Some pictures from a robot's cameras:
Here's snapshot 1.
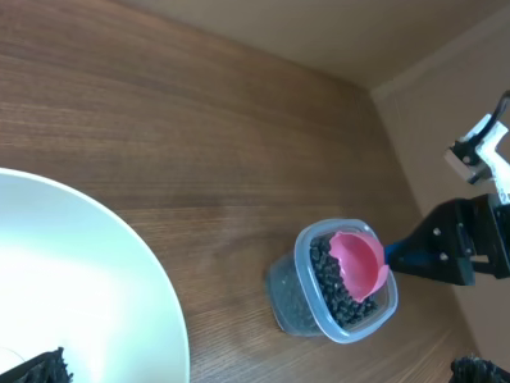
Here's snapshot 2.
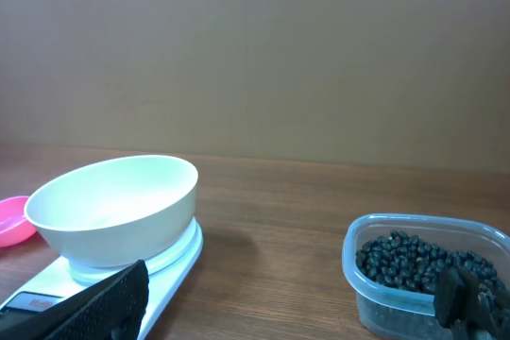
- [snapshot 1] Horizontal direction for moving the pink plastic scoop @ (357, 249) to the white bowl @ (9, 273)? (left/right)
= left
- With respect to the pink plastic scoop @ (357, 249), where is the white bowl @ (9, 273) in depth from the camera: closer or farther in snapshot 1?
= closer
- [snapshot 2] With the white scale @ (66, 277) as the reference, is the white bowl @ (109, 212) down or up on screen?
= up
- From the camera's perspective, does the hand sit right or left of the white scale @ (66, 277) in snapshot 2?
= right
